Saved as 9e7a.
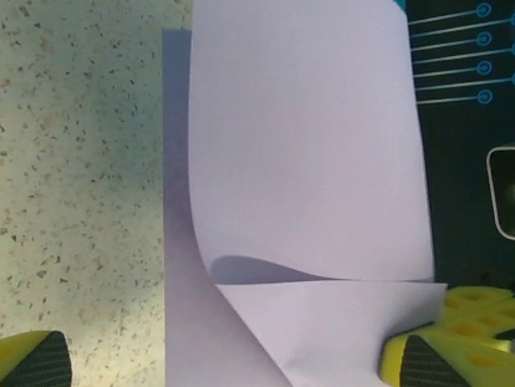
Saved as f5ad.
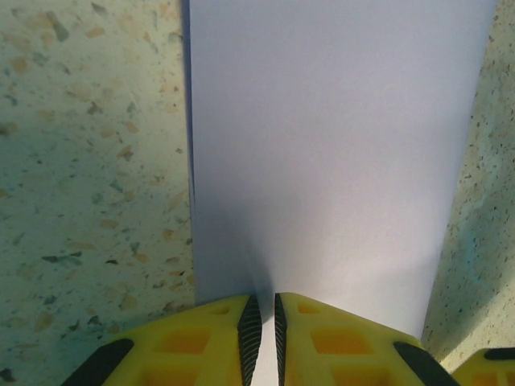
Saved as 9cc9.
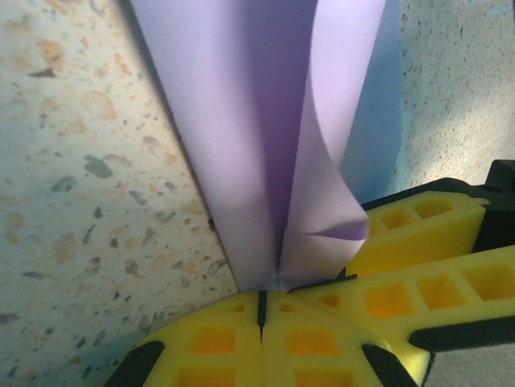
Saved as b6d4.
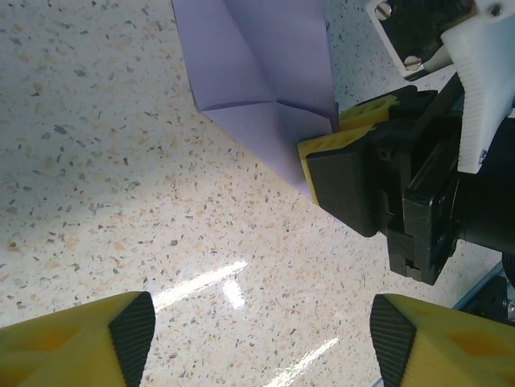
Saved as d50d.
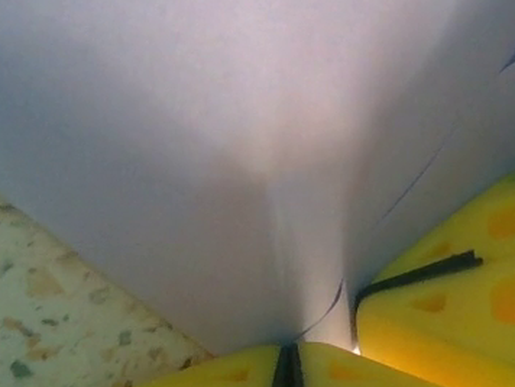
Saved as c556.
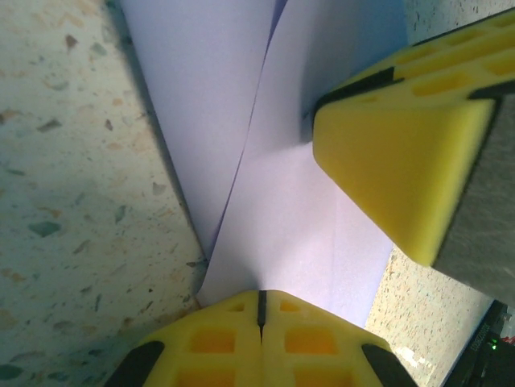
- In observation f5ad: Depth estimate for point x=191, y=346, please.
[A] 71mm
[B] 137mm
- [A] 71mm
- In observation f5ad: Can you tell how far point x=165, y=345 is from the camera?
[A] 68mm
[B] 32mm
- [A] 68mm
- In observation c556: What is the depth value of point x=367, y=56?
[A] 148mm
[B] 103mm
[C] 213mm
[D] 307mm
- [B] 103mm
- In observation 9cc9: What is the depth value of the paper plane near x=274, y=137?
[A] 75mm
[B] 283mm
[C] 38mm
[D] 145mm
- [A] 75mm
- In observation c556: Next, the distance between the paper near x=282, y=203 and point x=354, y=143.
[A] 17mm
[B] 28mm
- [B] 28mm
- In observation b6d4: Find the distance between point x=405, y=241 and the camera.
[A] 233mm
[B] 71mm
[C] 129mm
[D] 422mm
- [C] 129mm
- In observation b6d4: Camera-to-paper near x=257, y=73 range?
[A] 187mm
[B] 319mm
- [A] 187mm
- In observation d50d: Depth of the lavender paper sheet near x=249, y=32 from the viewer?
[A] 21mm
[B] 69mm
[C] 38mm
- [B] 69mm
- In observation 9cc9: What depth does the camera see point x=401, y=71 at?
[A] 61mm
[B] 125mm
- [B] 125mm
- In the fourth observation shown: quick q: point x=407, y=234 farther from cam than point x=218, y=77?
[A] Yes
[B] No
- [B] No
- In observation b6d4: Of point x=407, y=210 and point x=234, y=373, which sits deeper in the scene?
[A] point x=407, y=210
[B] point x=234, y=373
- [B] point x=234, y=373
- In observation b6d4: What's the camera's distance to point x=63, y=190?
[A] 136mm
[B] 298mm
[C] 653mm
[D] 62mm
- [A] 136mm
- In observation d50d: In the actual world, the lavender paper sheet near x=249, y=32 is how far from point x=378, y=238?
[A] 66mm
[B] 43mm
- [B] 43mm
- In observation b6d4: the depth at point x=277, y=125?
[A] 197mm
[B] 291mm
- [A] 197mm
